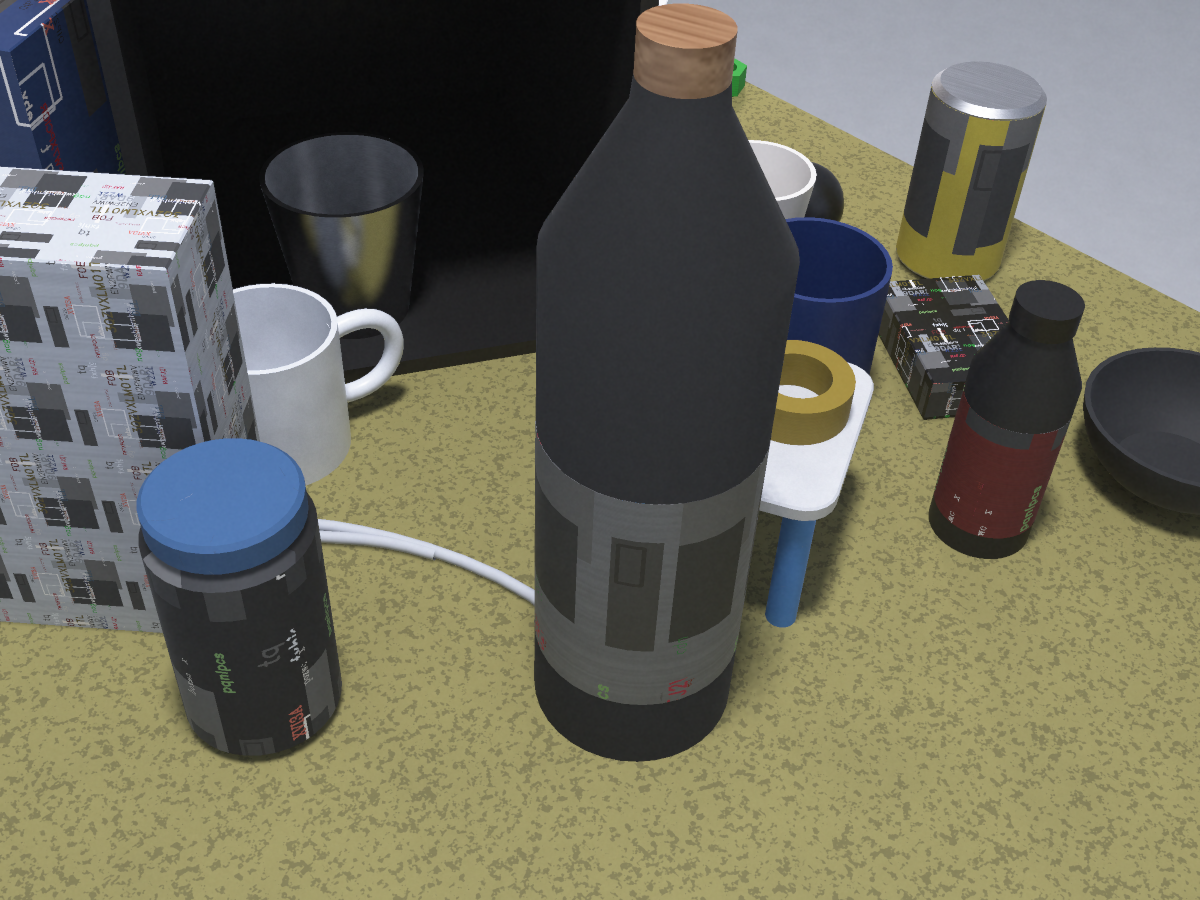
Prompt: Who's farther from the camera here, the bottle at column 1010, row 425 or the can at column 969, row 169?
Response: That would be the can.

Prompt: Which has the larger depth value, the jar at column 241, row 594 or the spot at column 436, row 489?
Response: The spot at column 436, row 489 is further.

Prompt: Tell me the distance from the viewpoint to the spot at column 958, row 306.
Response: The spot at column 958, row 306 sits about 30.8 inches away.

Prompt: Estimate the real-world distance between the spot at column 137, row 551 and the bottle at column 1010, row 425.
Response: Somewhere around 15.4 inches.

